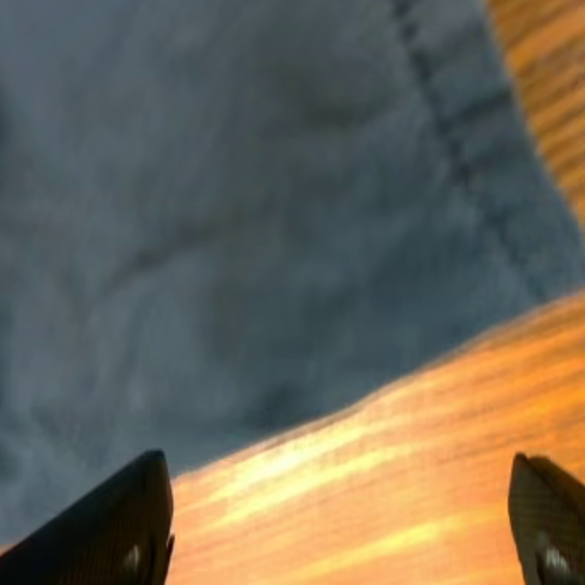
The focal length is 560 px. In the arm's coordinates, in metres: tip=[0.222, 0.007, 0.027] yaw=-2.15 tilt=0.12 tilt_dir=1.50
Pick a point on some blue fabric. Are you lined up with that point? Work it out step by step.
Blue fabric: pixel (184, 198)
Where the gripper would land: (372, 344)
Offset right in the image ≈ -0.041 m
Offset up in the image ≈ 0.034 m
Image right, in the arm's axes = (cos(yaw), sin(yaw)) = (cos(-2.15), sin(-2.15)) = (-0.547, -0.837)
Image up, in the arm's axes = (-sin(yaw), cos(yaw)) = (0.837, -0.547)
Move = offset right * image right + offset up * image up = -0.041 * (-0.547, -0.837) + 0.034 * (0.837, -0.547) = (0.051, 0.016) m
New position = tip + move = (0.222, 0.007) + (0.051, 0.016) = (0.273, 0.023) m
Distance to move = sqrt(0.051^2 + 0.016^2) = 0.053 m
Lined up (within 0.02 m)? 0.053 >= 0.02, so no
